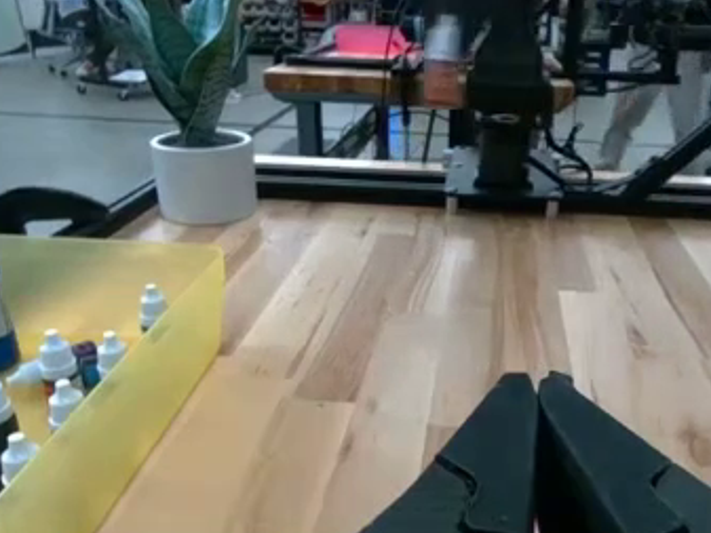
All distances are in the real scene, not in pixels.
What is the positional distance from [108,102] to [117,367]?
16.591 ft

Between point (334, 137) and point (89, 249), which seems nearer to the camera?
point (89, 249)

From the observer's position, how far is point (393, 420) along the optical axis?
404 mm

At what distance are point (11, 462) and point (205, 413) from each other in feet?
0.34

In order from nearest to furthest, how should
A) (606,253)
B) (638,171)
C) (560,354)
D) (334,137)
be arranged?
(560,354)
(606,253)
(638,171)
(334,137)

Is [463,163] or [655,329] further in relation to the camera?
[463,163]

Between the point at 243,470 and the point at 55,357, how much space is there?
14.2cm

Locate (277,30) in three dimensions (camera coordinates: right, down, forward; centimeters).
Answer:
(-38.0, -121.2, 368.1)

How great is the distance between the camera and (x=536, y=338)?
1.599ft

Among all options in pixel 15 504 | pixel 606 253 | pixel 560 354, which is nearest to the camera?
pixel 15 504

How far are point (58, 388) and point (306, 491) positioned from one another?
160 millimetres

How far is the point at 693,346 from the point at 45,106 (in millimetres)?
5151

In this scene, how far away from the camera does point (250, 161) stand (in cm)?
78.6

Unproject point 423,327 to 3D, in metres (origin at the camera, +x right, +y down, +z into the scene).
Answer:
(0.052, 0.046, 0.515)

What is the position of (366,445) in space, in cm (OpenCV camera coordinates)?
(0.7, 10.0, 38.1)

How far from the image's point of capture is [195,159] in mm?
752

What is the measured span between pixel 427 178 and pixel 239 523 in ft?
1.92

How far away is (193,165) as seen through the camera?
0.76 meters

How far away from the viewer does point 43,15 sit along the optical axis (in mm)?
5198

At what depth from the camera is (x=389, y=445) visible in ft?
1.24

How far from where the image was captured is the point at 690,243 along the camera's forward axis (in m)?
0.66

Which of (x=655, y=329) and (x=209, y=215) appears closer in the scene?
(x=655, y=329)

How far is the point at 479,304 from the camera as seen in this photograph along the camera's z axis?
547 millimetres
